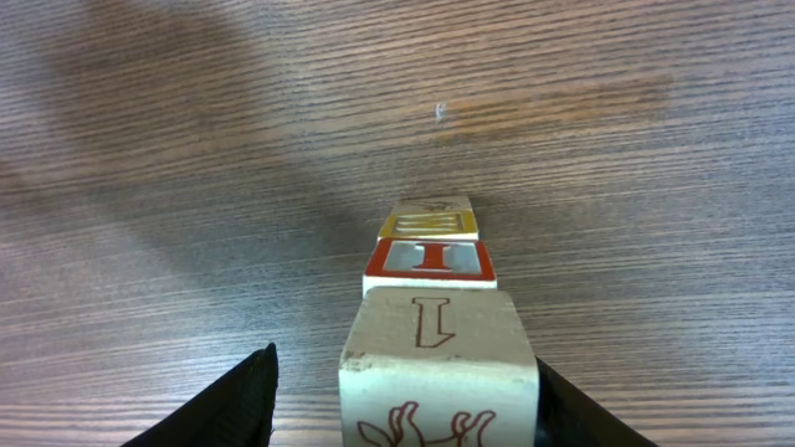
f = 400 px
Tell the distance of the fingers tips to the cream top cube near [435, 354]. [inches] Close to 1.4 in.
